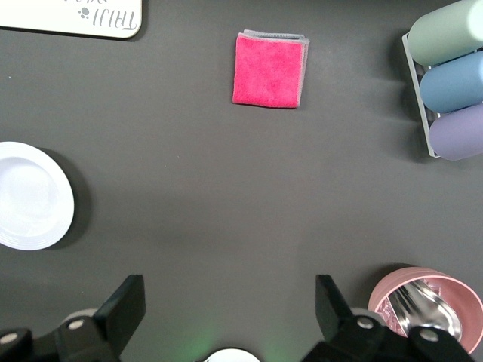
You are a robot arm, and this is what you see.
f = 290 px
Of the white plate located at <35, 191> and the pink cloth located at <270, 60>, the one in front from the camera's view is the pink cloth.
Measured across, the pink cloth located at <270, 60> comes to 11.9 centimetres.
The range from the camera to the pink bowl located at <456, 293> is 53.5 centimetres.
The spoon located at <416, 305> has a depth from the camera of 57.2 centimetres.
